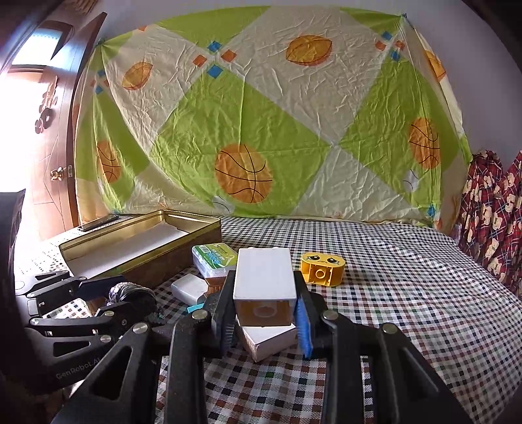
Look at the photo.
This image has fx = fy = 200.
> Would the white box at (265,296) go between two walls 0.06 m apart? Answer yes or no.
Yes.
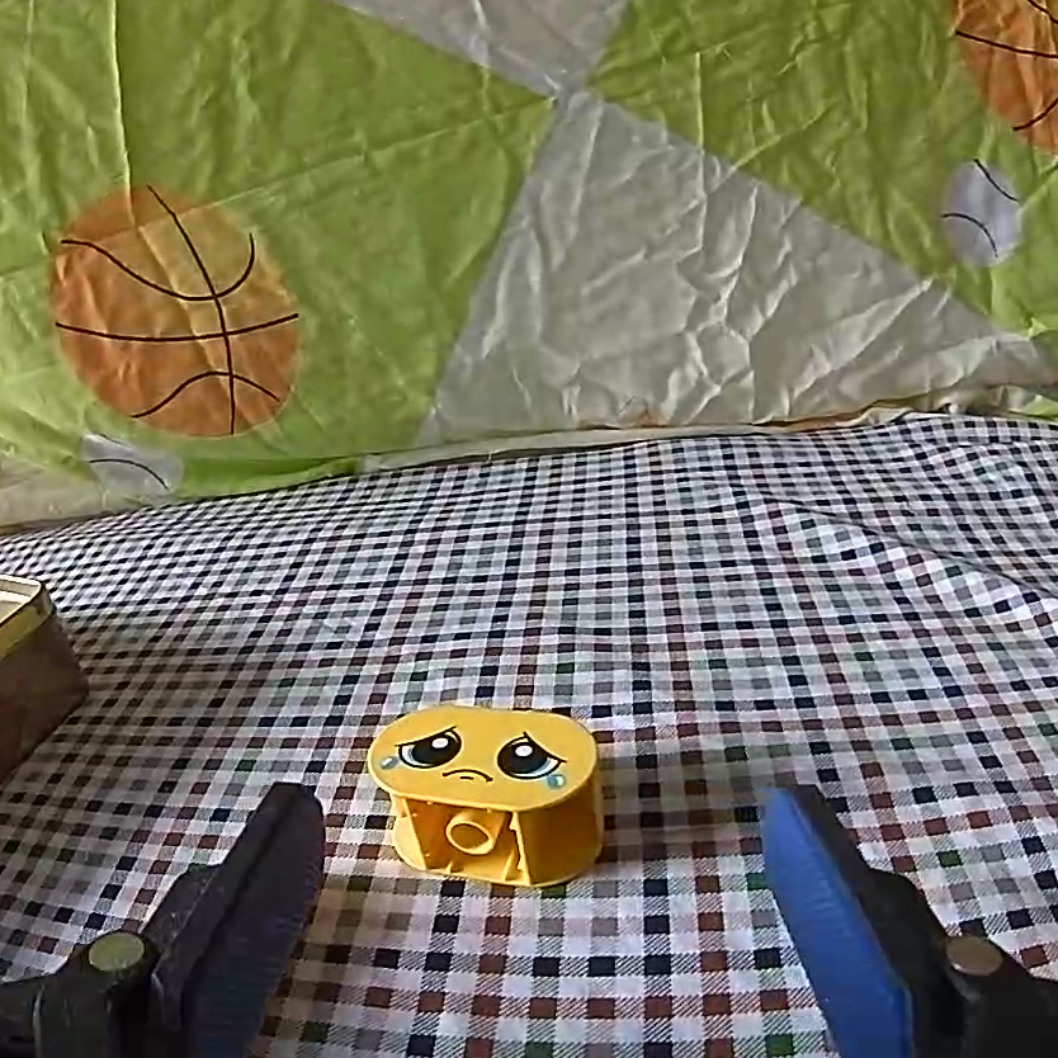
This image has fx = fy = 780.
> Would the yellow sad-face box at (492,790) go between two walls 0.03 m apart? Answer yes or no.
No.
